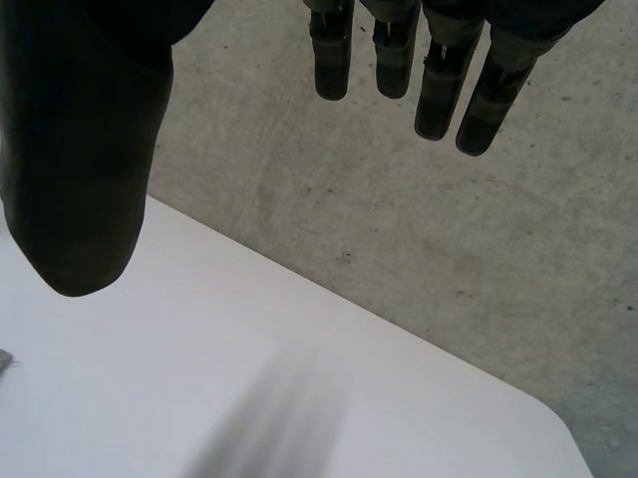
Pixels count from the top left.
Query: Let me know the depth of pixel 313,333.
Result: 0.570 m
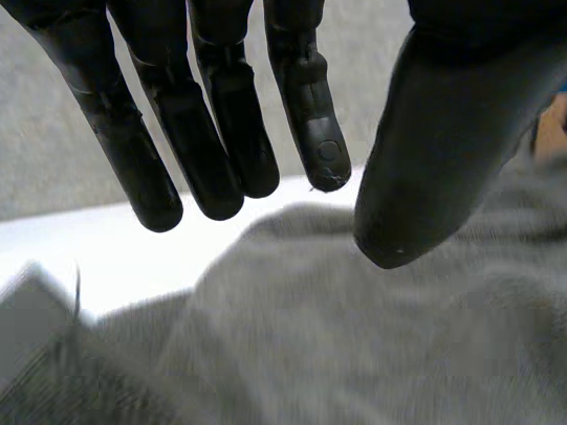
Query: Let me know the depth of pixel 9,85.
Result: 0.566 m
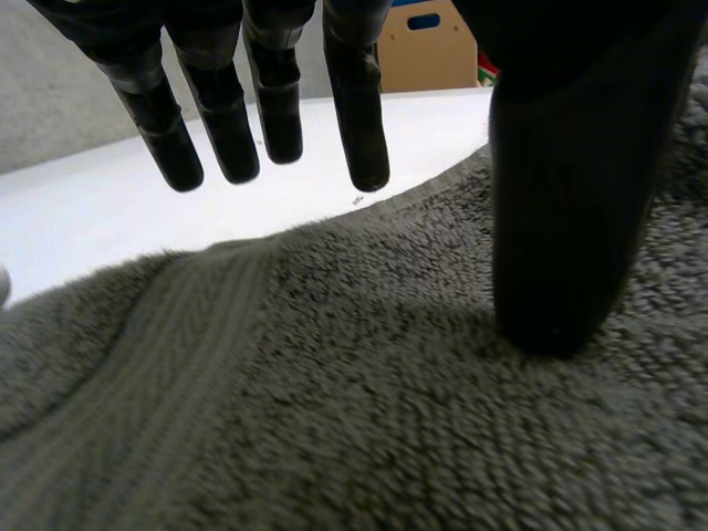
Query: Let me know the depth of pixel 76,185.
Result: 0.403 m
